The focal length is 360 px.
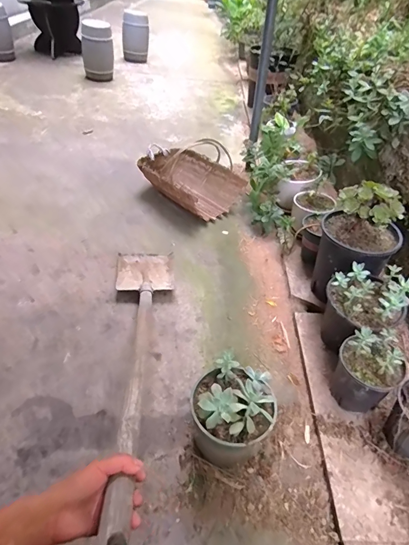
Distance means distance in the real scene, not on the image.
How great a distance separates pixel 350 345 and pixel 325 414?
0.686 feet

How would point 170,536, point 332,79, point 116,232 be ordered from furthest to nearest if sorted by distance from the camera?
point 332,79
point 116,232
point 170,536

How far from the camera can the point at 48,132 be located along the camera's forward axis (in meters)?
2.439

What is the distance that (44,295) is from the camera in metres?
1.235

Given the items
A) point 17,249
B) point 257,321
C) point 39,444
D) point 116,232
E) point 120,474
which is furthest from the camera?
point 116,232

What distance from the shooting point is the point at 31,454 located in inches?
33.40

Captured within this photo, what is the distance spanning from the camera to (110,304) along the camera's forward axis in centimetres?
122.1

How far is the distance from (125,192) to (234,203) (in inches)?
21.81

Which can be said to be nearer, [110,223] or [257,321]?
[257,321]

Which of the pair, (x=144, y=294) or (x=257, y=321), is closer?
(x=144, y=294)

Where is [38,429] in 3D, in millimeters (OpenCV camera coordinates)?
(-417, 395, 902)

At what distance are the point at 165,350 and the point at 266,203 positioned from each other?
80.2 centimetres

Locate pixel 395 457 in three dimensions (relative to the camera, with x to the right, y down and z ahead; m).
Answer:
(0.464, 0.447, 0.863)

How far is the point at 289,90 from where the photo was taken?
79.66 inches

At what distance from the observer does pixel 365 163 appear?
1547 mm

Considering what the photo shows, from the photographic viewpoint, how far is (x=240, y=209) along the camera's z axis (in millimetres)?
1689

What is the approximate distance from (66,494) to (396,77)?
1.690m

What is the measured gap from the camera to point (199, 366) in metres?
1.078

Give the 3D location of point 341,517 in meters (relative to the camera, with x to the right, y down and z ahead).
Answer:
(0.298, 0.535, 0.779)

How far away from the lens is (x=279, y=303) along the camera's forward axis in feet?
4.130

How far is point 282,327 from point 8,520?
93.3 centimetres

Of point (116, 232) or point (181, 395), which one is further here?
point (116, 232)

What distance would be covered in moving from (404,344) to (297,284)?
15.36 inches
